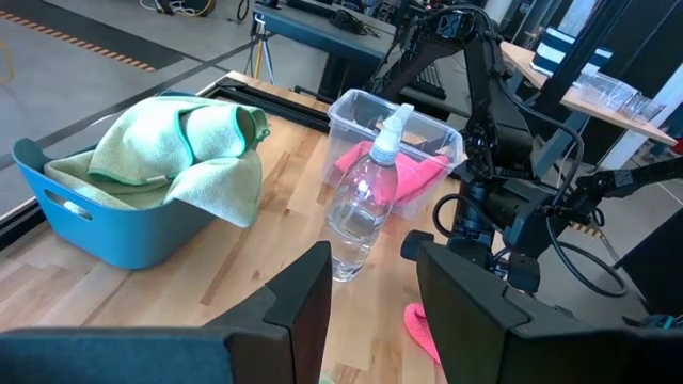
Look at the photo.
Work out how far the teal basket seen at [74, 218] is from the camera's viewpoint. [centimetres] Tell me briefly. The camera is 37.6 cm from the teal basket seen at [74, 218].
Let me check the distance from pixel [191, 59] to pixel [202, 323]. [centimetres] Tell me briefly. My estimate is 326.8 cm.
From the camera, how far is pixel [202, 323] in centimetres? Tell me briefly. Maybe 40.1 cm.
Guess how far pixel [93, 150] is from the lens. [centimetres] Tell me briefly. 45.9 cm from the camera.
